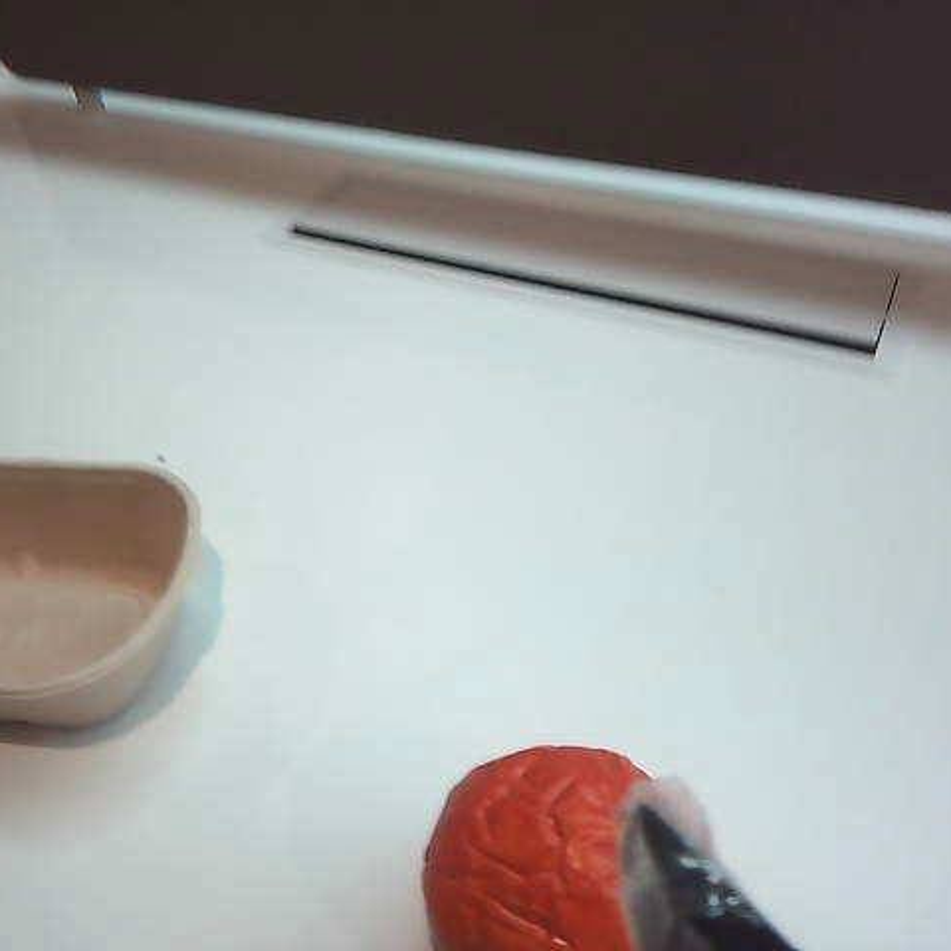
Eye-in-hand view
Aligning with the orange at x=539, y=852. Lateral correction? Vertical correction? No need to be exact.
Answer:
Right by 5 centimetres, down by 11 centimetres
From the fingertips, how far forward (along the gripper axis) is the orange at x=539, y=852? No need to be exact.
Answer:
8 centimetres
